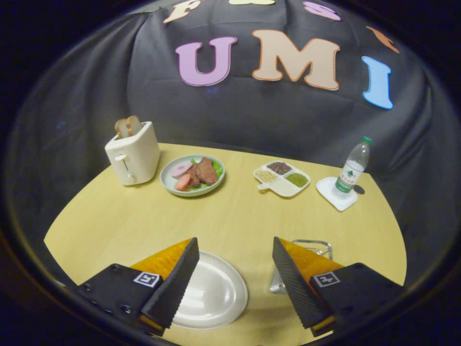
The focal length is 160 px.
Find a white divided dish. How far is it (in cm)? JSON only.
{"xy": [283, 188], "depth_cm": 43.9}
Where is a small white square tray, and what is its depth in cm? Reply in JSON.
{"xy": [334, 194], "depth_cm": 42.6}
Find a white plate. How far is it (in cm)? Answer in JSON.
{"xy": [213, 293], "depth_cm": 19.8}
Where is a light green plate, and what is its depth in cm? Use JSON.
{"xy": [173, 188], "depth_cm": 43.1}
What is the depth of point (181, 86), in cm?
56.0
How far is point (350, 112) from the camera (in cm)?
46.2
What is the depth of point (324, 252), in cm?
27.3
